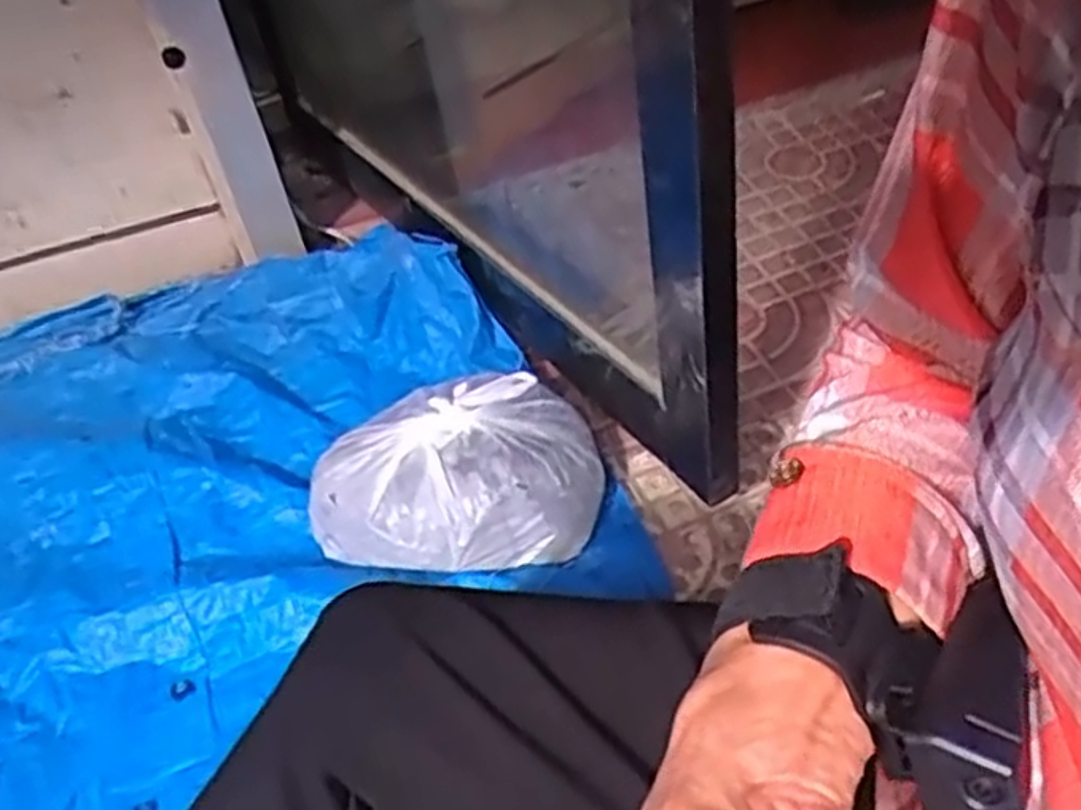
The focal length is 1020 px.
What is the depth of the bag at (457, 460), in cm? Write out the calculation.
Opposite edges: (307, 504), (605, 467)
Physical size ≈ 29.2 cm
Size in the image = √((605 − 307)² + (504 − 467)²) = 300 px
Depth = focal length × physical size / size in the image = 1020 × 29.2 / 300 = 99.3 cm
